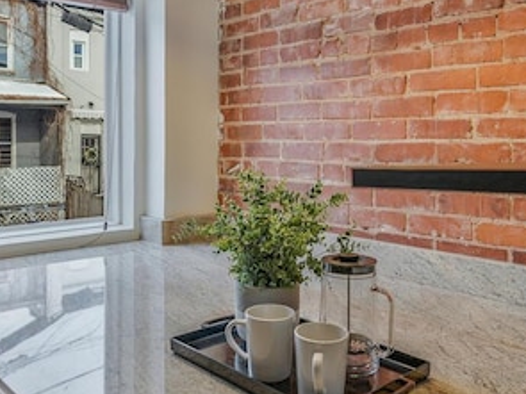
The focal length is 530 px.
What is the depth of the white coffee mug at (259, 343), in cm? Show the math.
Edge pixels: (268, 303), (268, 383)
Actual size: about 13.1 cm
Apparent size = 383 - 303 = 80 px
Depth = focal length * actual size / apparent size = 530 * 13.1 / 80 = 86.8 cm
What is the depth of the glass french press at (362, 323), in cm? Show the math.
Edge pixels: (354, 252), (354, 388)
Actual size: about 25.0 cm
Apparent size = 388 - 252 = 136 px
Depth = focal length * actual size / apparent size = 530 * 25.0 / 136 = 97.4 cm
